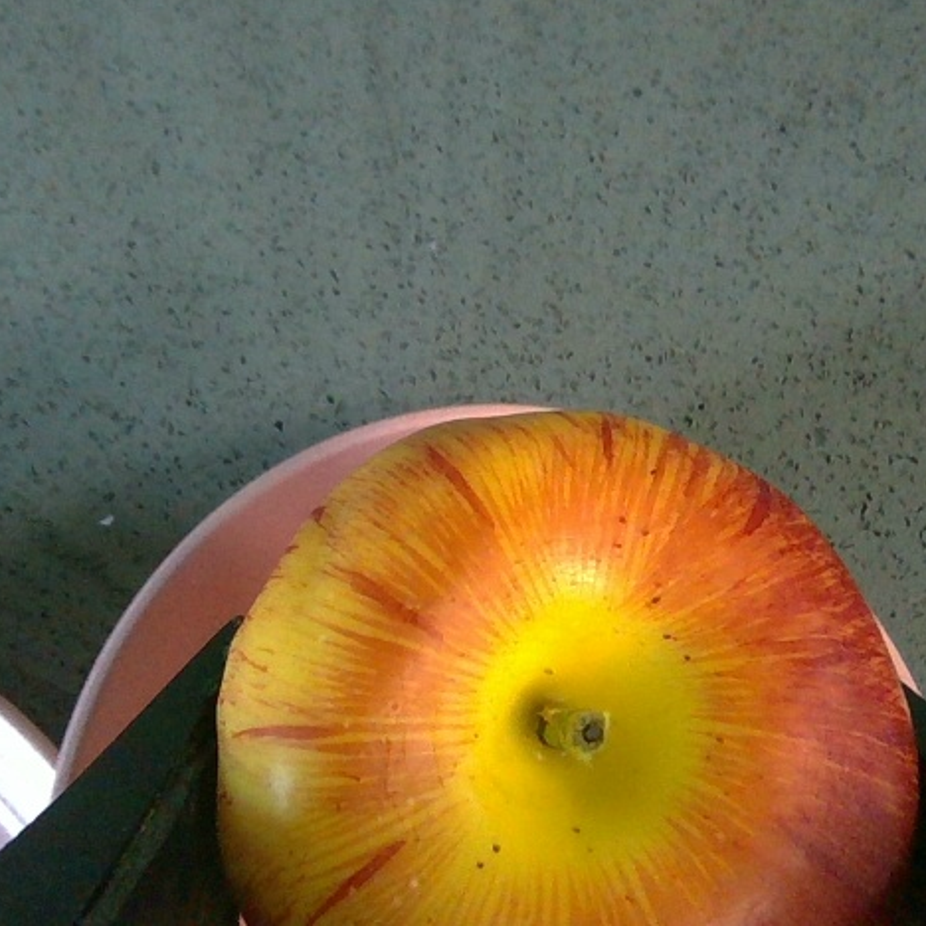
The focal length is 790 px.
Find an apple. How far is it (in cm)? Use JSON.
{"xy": [558, 673], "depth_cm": 6.9}
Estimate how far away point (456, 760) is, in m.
0.07
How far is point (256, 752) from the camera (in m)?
0.07
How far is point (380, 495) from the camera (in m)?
0.07
